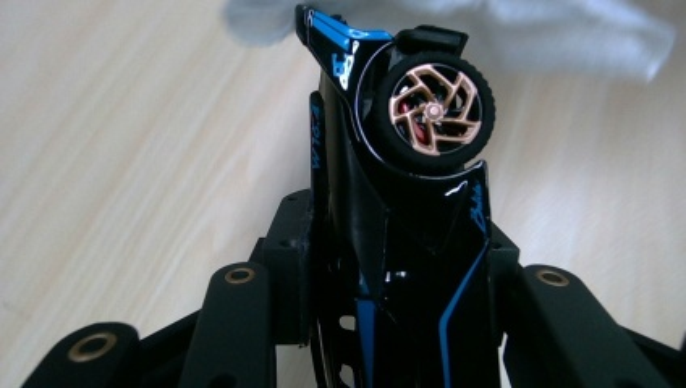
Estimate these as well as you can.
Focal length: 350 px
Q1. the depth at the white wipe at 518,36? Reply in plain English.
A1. The camera is 0.18 m from the white wipe at 518,36.

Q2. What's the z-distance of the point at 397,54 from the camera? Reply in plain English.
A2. Estimated at 0.07 m.

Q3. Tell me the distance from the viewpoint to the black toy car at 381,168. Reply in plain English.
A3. 0.07 m.

